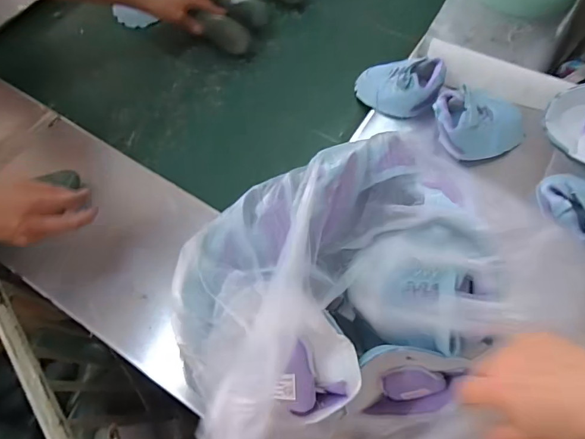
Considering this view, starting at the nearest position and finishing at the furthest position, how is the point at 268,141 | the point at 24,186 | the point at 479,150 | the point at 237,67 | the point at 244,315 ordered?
1. the point at 244,315
2. the point at 24,186
3. the point at 479,150
4. the point at 268,141
5. the point at 237,67

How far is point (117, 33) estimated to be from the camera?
0.913 metres

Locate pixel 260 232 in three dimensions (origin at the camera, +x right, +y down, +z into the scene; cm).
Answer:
(-3.5, 1.3, 47.0)

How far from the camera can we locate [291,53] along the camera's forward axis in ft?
2.865

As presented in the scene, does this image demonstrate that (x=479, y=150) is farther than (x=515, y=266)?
Yes

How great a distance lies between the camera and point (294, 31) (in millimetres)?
891

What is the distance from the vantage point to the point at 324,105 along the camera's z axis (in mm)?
807

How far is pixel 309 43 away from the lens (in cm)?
87.6

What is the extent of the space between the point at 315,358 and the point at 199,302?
0.426 feet

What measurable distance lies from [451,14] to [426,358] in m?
0.739

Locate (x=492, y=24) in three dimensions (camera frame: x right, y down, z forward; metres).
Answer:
(0.419, -0.408, 0.826)

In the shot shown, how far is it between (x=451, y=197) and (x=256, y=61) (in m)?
0.591

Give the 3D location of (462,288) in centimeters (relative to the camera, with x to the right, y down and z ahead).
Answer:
(17.4, 7.0, 41.9)

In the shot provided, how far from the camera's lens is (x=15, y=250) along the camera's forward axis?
0.657 meters

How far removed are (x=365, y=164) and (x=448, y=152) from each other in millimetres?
300

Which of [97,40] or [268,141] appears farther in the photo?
[97,40]

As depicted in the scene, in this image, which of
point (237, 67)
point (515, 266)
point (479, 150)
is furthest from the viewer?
point (237, 67)

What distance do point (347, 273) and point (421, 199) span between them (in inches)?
4.60

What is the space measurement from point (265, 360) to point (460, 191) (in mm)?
259

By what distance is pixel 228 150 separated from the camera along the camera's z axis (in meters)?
0.750

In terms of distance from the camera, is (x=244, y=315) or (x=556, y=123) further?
(x=556, y=123)

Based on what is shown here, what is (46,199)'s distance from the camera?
0.562 meters

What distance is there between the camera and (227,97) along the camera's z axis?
32.45 inches
